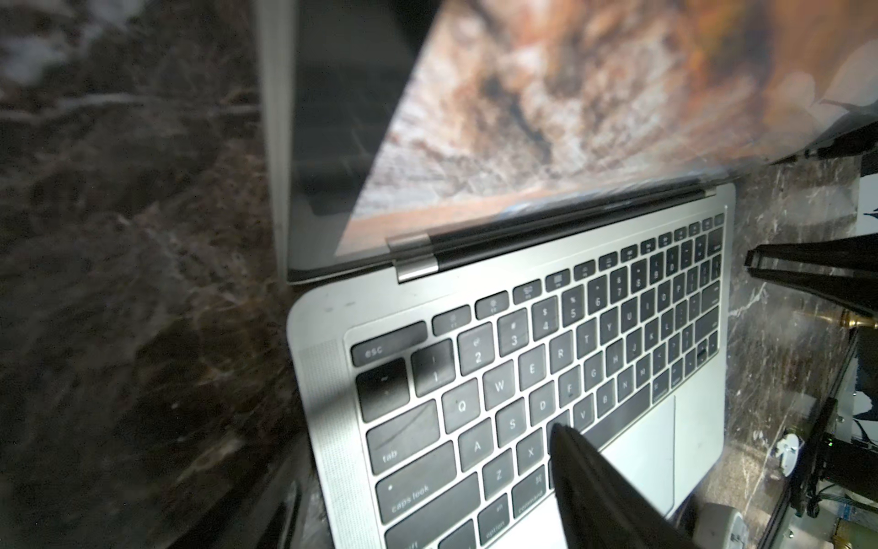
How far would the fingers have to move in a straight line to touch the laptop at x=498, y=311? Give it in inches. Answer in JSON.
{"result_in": 2.0}
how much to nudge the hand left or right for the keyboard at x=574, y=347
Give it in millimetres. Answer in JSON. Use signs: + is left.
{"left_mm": -70}
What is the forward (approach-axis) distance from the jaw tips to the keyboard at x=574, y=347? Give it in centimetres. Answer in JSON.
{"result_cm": 5.5}
